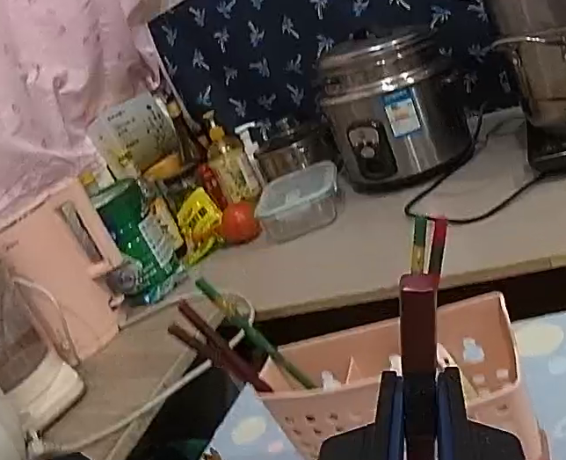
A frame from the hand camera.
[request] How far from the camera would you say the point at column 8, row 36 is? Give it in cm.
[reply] about 94.9 cm
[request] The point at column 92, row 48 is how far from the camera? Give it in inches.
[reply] about 44.3 in
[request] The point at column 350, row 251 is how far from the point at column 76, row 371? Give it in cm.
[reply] about 45.6 cm
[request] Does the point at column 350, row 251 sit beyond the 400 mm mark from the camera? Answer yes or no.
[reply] yes
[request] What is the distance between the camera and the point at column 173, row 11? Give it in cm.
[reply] about 124.4 cm
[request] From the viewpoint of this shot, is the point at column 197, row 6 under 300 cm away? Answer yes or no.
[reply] yes
